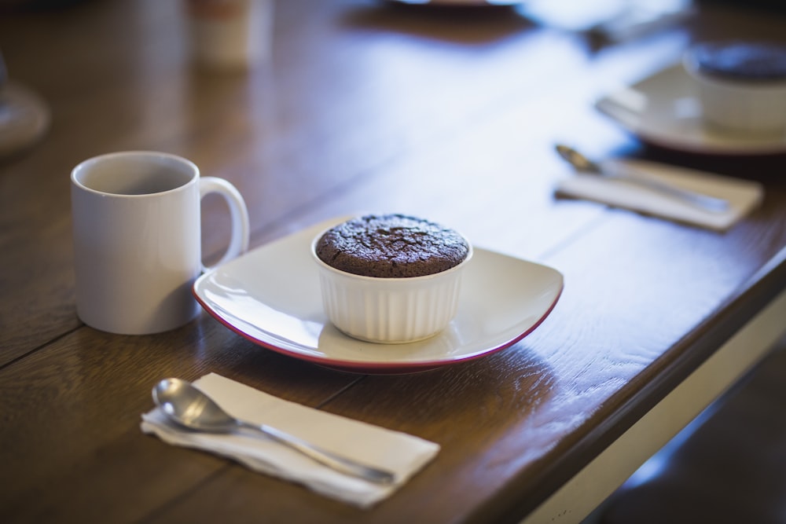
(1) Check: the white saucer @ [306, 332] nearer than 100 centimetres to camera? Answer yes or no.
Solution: yes
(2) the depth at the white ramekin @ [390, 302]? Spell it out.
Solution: seventy-five centimetres
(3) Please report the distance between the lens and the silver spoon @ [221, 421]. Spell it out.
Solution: seventy-one centimetres
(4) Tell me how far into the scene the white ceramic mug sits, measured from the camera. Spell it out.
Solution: seventy-seven centimetres
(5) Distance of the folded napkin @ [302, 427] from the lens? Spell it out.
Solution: seventy-one centimetres
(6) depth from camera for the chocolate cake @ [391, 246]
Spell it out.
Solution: seventy-seven centimetres
